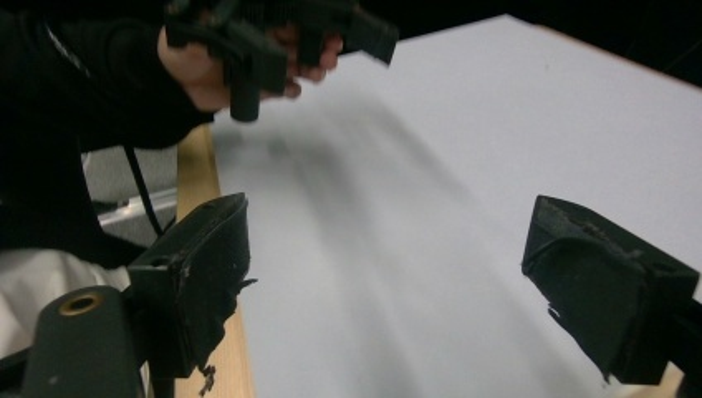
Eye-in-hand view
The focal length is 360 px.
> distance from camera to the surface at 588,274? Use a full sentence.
The scene depth at the surface at 588,274 is 76 millimeters.
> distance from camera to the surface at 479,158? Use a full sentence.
The scene depth at the surface at 479,158 is 341 millimeters.
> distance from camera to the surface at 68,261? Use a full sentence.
The scene depth at the surface at 68,261 is 308 millimeters.
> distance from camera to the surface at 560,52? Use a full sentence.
The scene depth at the surface at 560,52 is 481 millimeters.
